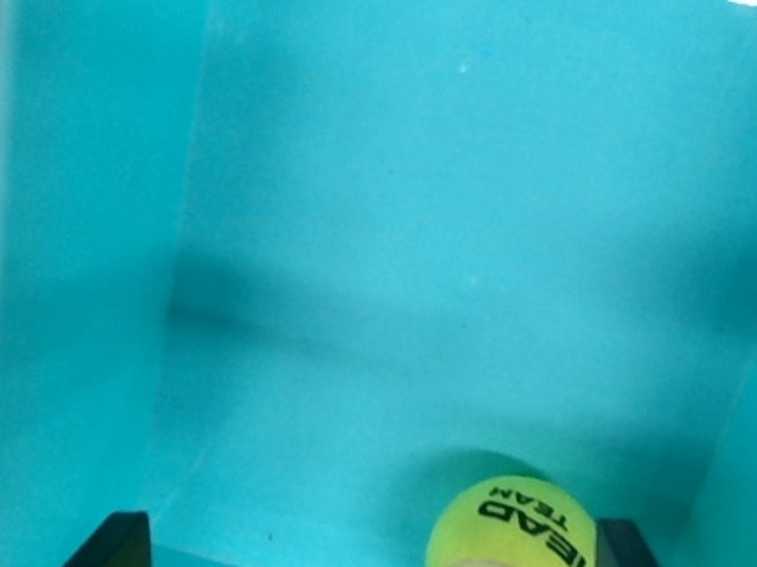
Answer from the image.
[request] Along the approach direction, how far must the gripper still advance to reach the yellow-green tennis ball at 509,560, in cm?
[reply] It's 7.3 cm.
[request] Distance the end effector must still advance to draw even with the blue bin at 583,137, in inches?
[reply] I'd say 4.0 in.
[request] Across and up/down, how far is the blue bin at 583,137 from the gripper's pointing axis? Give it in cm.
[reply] The sideways and vertical offset from the gripper's axis to the blue bin at 583,137 is 6.4 cm to the right and 9.0 cm up.
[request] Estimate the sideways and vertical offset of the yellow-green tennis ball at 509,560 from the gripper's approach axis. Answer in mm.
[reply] It's 37 mm to the right and 46 mm down in the gripper's frame.
